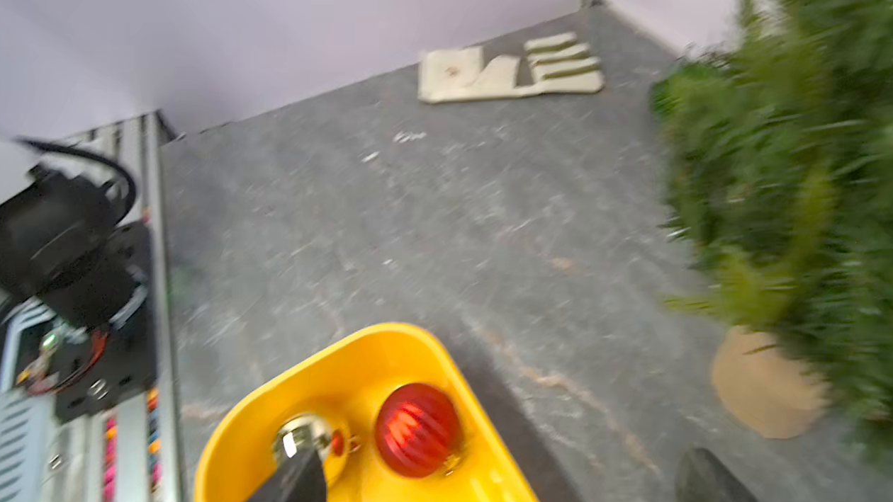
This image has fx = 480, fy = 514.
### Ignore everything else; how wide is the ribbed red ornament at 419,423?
56 millimetres.

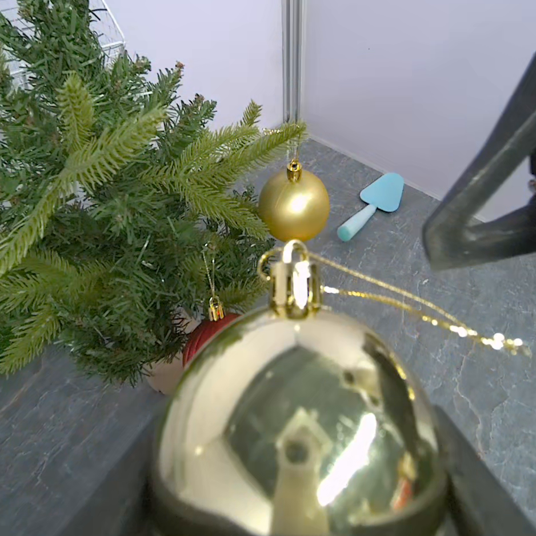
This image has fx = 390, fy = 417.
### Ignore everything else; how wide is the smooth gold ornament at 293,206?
53 millimetres.

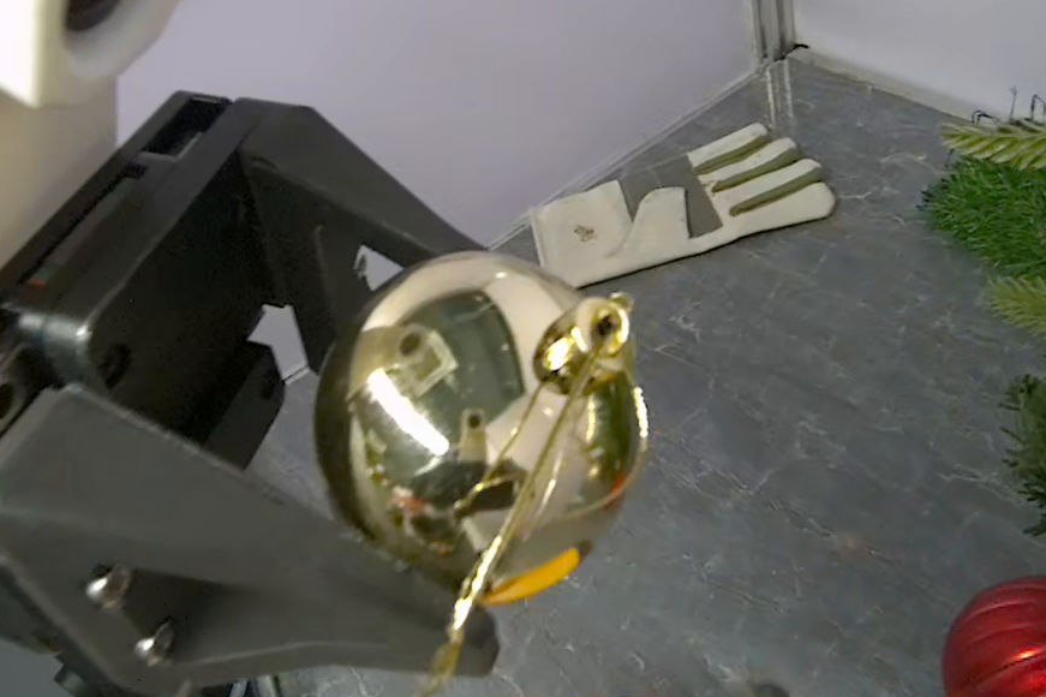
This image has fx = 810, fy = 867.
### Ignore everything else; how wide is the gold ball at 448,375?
52 millimetres.

